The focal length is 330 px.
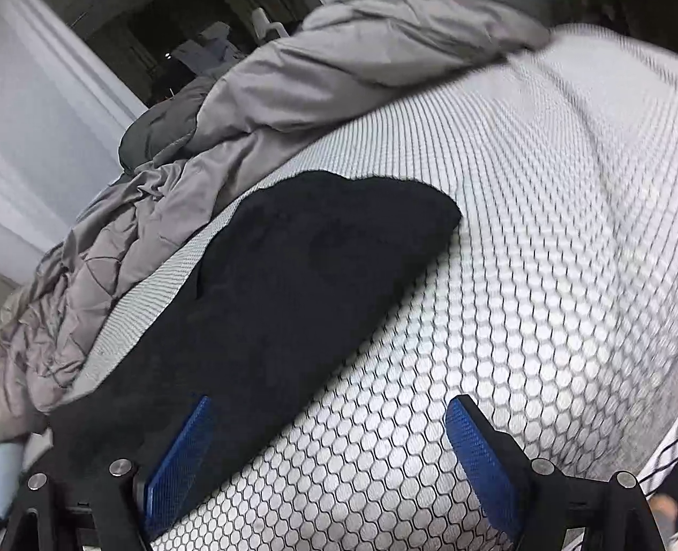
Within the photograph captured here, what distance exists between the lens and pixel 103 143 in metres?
1.38

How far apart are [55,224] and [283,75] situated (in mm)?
1807

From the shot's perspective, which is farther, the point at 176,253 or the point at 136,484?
the point at 176,253

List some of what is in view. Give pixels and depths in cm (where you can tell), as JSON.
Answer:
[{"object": "mattress", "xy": [557, 212], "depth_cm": 17.8}, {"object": "pants", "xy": [295, 276]}]

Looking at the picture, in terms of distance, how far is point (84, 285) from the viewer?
0.66 meters

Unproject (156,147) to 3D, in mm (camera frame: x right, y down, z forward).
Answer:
(-429, -319, 664)

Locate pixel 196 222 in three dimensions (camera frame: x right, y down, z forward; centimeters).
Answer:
(-27.9, -11.0, 61.0)

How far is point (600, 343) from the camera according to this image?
4.61 inches

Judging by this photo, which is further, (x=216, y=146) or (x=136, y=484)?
(x=216, y=146)

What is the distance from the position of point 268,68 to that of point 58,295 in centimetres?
89.7

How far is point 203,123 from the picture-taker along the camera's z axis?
1.969 feet

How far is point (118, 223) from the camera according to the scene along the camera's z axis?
69.1cm

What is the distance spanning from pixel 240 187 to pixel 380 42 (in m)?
0.36

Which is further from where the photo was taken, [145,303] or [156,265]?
[156,265]

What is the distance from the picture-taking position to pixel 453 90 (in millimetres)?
401

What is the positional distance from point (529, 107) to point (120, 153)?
3.254 ft

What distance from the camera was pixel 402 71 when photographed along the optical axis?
17.20 inches

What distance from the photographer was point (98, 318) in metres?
0.66
